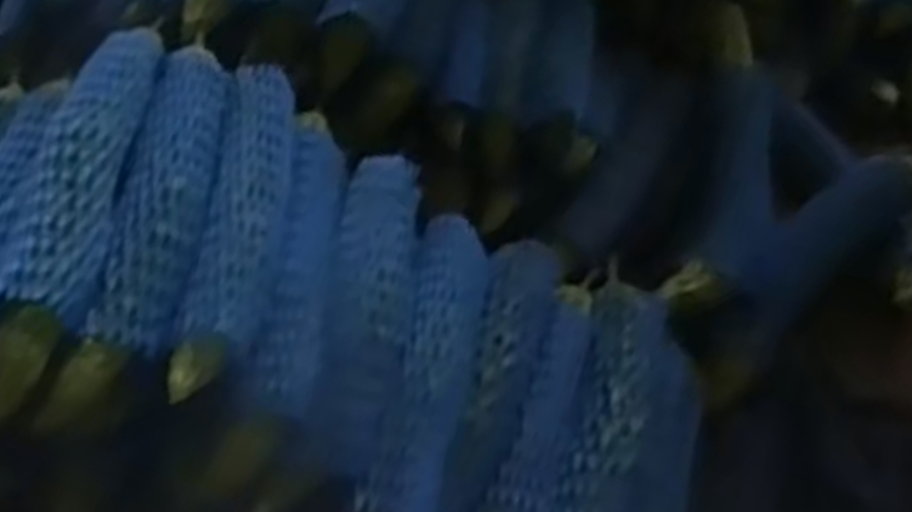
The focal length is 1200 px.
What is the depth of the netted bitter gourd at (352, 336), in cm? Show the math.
Edge pixels: (393, 157), (340, 476)
Real size: about 21.0 cm
Size in the image = sqrt((393 - 340)^2 + (476 - 157)^2) = 323 px
Distance = focal length * real size / size in the image = 1200 * 21.0 / 323 = 78.0 cm
